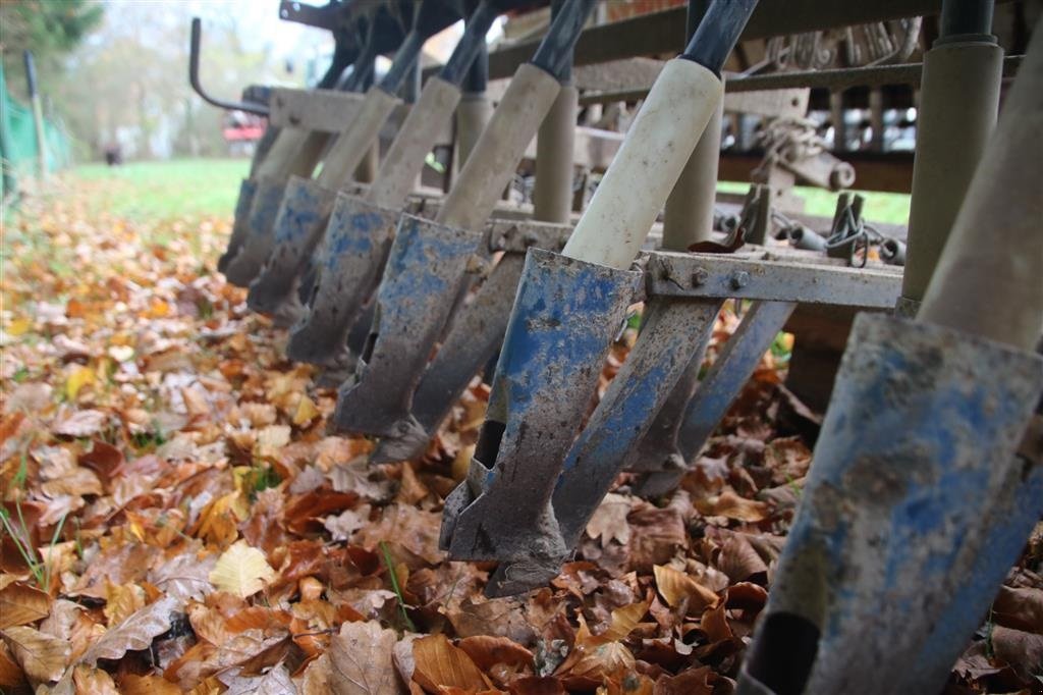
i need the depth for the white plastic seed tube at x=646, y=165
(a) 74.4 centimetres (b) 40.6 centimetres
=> a
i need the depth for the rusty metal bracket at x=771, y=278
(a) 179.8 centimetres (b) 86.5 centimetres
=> b
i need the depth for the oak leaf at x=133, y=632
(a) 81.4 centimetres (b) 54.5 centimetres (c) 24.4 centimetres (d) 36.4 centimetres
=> a
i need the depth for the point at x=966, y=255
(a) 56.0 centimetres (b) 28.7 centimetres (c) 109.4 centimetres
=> a
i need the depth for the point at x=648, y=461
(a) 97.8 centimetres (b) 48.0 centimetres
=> a
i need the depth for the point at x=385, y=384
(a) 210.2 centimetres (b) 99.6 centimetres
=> b
